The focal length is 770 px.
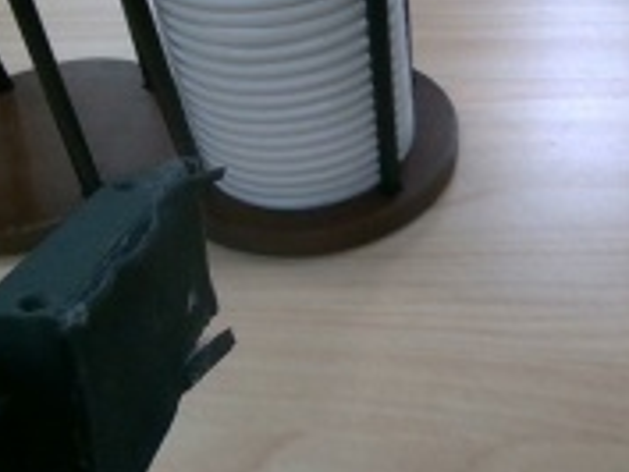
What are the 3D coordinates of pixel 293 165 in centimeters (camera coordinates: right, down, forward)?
(-0.6, -2.2, 24.0)

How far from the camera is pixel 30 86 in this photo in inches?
12.99

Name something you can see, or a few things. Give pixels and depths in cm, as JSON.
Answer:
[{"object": "nested rims", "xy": [264, 33], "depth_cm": 20.8}]

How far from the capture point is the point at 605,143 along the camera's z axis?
269 millimetres

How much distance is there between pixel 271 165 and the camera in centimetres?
24.2

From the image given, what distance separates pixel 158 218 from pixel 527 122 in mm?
223

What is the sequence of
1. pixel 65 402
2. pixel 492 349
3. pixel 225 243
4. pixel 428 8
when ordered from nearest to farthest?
pixel 65 402 < pixel 492 349 < pixel 225 243 < pixel 428 8

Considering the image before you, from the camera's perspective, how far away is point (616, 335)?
0.212m

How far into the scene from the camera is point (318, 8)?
0.671ft

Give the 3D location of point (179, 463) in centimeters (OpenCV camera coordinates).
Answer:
(-3.3, 5.7, 20.8)

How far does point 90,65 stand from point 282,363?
0.178 meters

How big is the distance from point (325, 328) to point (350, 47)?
8.2 centimetres

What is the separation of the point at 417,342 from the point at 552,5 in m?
0.203

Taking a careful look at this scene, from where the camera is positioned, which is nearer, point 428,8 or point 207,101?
point 207,101

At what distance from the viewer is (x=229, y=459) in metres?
0.206

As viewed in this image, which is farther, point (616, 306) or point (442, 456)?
point (616, 306)

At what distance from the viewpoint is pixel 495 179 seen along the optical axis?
0.264 meters

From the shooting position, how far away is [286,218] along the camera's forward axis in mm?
250
